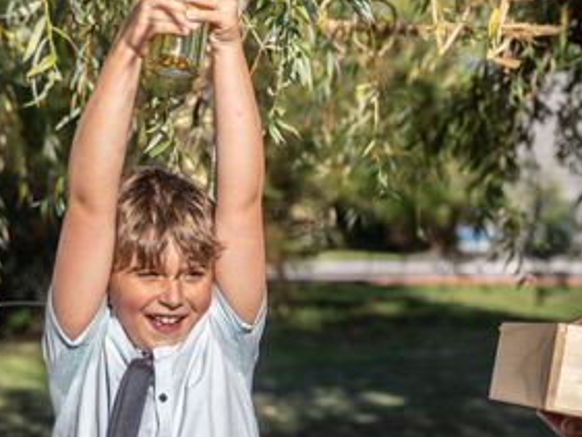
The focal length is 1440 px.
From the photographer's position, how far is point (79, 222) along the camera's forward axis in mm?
2449

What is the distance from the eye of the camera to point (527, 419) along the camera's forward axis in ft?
35.5

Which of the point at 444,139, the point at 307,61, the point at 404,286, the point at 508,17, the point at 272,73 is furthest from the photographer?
the point at 404,286

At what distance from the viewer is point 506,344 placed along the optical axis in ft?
7.79

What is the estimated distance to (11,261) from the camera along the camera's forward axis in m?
14.4

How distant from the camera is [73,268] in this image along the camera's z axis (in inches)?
98.2

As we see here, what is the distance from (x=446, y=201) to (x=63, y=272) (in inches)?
665

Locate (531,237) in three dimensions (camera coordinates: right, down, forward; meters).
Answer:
(1.06, 0.08, 6.32)

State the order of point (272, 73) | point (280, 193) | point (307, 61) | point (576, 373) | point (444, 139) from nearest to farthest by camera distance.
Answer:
point (576, 373)
point (307, 61)
point (272, 73)
point (444, 139)
point (280, 193)

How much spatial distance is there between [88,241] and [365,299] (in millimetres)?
17458

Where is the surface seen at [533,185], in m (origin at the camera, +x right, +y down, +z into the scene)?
(1.25, -0.17, 7.36)

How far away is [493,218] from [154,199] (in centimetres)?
370

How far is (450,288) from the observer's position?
21653mm

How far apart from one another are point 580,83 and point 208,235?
396cm

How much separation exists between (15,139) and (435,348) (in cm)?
907

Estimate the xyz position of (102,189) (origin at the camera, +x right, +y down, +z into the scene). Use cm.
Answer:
(-31, -5, 241)

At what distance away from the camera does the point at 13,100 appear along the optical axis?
6.00m

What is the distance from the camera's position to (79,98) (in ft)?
12.5

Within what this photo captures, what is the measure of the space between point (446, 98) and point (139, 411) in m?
4.38

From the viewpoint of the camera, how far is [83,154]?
238 cm

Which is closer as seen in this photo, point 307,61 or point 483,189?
point 307,61

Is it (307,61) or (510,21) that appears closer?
(307,61)
